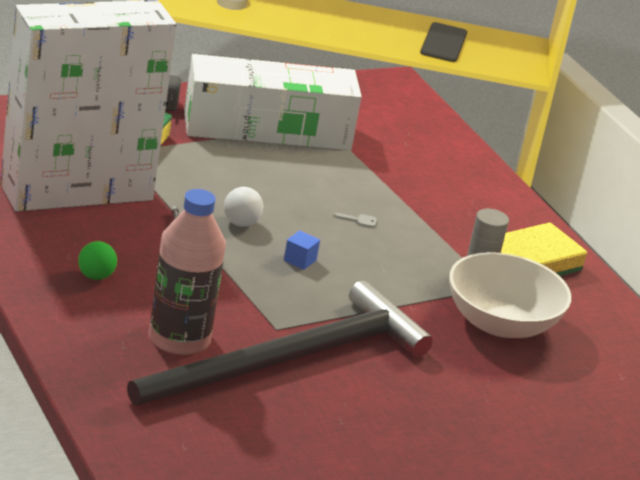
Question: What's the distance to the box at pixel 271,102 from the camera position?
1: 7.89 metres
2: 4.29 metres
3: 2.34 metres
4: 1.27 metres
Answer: 3

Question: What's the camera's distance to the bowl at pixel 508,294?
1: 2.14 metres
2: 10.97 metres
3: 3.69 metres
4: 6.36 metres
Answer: 1

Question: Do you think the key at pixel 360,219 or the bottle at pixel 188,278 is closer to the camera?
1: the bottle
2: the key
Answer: 1

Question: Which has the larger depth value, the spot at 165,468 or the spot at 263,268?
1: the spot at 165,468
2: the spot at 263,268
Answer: 2

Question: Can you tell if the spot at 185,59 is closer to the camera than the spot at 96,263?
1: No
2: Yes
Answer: 1

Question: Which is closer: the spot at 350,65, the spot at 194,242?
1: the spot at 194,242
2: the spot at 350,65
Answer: 1

